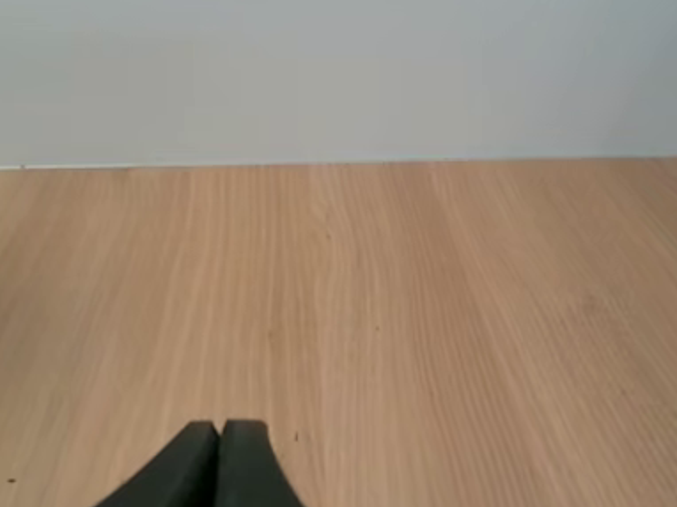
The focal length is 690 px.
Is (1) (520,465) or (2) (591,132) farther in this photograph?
(2) (591,132)

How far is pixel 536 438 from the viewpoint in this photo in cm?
28.4

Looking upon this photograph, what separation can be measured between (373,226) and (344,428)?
0.16 m

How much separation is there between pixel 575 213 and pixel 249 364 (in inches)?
9.26

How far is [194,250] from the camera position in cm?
39.1

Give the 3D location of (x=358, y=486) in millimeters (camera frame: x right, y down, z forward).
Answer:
(8, 89, 261)

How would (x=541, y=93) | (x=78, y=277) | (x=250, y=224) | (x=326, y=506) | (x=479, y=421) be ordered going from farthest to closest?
(x=541, y=93) → (x=250, y=224) → (x=78, y=277) → (x=479, y=421) → (x=326, y=506)

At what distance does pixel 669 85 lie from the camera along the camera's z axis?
0.48 metres

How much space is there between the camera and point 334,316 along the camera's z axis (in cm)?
34.5

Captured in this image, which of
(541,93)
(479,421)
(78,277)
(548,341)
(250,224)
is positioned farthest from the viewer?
(541,93)

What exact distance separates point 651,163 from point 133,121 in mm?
361

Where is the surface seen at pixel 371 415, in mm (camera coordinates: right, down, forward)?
(14, 69, 291)

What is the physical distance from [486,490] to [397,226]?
0.19 meters

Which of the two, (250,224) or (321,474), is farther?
(250,224)

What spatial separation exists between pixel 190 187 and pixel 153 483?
14.96 inches

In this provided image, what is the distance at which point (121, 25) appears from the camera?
425 mm

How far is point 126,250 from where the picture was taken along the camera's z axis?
38.9cm

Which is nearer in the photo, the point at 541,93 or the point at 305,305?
the point at 305,305

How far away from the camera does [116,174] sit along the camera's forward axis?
46.5 cm

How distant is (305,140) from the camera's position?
479 mm

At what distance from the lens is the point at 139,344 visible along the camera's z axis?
1.061 ft

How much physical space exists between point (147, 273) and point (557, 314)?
0.22m

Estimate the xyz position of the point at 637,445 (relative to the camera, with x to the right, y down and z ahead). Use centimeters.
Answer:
(12.1, 7.8, 28.3)
